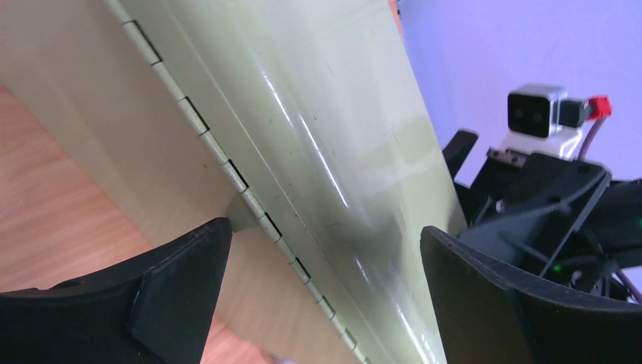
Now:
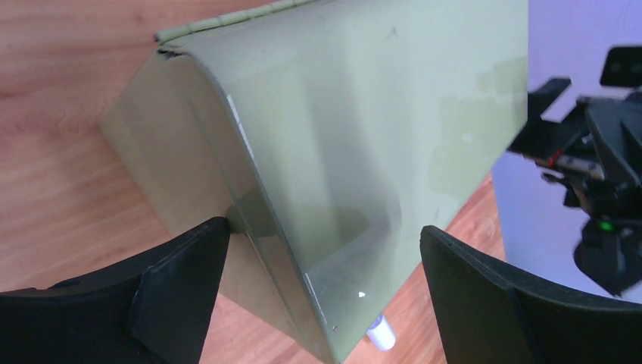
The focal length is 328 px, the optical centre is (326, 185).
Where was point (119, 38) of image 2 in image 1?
out of view
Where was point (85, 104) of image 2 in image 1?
out of view
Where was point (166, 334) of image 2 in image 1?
on the gripper
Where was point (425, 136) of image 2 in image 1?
hidden
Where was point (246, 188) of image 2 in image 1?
moved
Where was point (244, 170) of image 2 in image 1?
moved
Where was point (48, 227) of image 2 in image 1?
out of view
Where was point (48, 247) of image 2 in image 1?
out of view
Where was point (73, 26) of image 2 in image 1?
out of view
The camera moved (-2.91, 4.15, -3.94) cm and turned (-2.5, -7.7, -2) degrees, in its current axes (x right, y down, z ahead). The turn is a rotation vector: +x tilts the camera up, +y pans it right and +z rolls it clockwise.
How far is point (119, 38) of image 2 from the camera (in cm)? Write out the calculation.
Match in image 1: out of view, so can't triangulate
Estimated depth ≈ 24.2 cm
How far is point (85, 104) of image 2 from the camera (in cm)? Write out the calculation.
Match in image 1: out of view, so can't triangulate
Estimated depth ≈ 22.9 cm
